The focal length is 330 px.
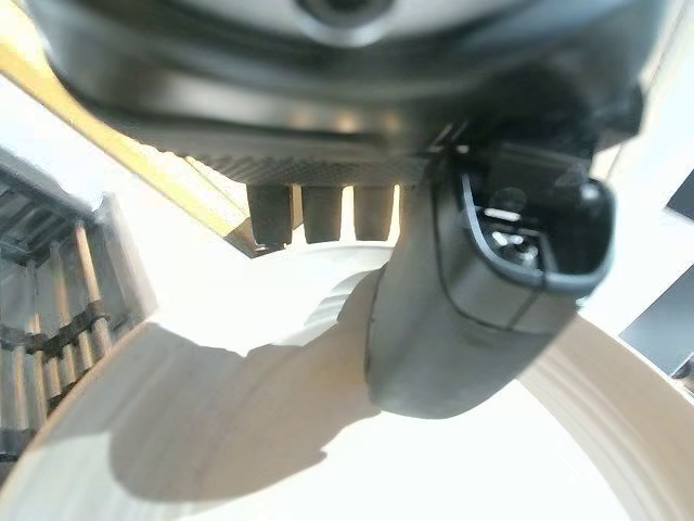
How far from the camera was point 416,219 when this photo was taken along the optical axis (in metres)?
0.06

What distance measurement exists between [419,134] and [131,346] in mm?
78

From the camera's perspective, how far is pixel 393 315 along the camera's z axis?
0.07 metres

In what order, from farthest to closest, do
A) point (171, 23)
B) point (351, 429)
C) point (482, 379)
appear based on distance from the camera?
point (351, 429) > point (482, 379) > point (171, 23)

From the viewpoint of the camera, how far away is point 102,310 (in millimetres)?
315

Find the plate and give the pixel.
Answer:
(271,433)

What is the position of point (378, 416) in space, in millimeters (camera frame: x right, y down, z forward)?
(5, 47, 109)

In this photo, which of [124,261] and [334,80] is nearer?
[334,80]

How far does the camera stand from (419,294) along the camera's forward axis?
6.1cm

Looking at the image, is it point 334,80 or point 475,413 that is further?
point 475,413

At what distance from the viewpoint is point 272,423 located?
0.351ft

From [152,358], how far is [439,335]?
6.9 centimetres

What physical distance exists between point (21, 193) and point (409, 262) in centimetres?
46.5

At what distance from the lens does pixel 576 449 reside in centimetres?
11.9

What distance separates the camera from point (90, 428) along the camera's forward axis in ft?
0.23

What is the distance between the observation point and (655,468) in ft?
0.36

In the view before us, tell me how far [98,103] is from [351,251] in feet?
0.24

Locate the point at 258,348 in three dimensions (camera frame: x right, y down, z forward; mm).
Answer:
(-34, 24, 106)
